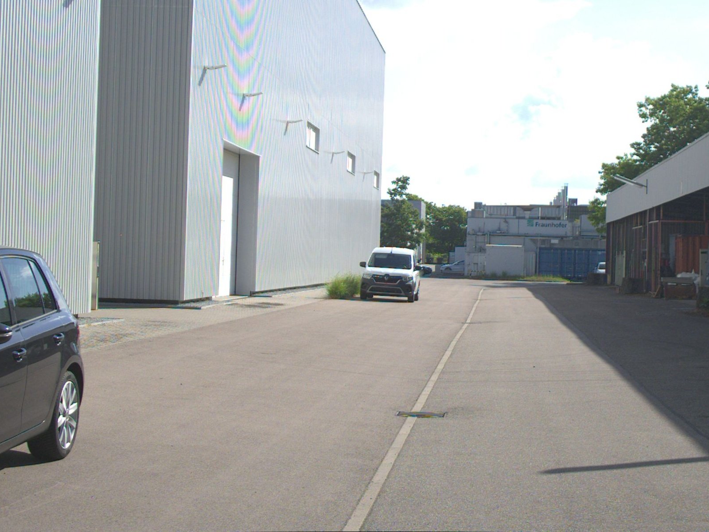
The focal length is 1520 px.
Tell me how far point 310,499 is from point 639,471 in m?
2.56

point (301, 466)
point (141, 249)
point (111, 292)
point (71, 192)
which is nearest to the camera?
point (301, 466)

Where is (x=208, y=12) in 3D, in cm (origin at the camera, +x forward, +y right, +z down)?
(3703, -356, -613)

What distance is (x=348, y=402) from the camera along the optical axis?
16273mm

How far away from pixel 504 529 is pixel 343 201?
5902 centimetres

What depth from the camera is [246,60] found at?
42.4m

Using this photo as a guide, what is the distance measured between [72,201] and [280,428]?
44.1 feet

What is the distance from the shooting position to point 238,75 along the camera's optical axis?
41.1 m

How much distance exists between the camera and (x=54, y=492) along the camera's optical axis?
956 centimetres

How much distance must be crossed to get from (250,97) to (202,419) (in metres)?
30.2

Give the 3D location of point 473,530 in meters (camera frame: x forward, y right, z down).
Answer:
(8.88, 0.70, 1.53)

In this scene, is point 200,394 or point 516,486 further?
point 200,394

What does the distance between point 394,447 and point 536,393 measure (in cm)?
512

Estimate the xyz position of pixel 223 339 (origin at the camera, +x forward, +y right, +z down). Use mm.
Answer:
(24496, -2121, 1181)

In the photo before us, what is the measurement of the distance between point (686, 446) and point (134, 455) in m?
4.39

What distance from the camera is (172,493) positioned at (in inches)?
383

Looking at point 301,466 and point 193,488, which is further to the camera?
point 301,466

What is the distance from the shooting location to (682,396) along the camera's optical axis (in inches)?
653

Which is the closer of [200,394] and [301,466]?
[301,466]

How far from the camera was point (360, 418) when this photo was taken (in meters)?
14.9

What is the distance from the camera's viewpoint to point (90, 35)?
1060 inches

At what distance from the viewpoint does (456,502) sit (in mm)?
9869

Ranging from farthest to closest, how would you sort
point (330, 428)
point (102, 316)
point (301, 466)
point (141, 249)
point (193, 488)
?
point (141, 249), point (102, 316), point (330, 428), point (301, 466), point (193, 488)
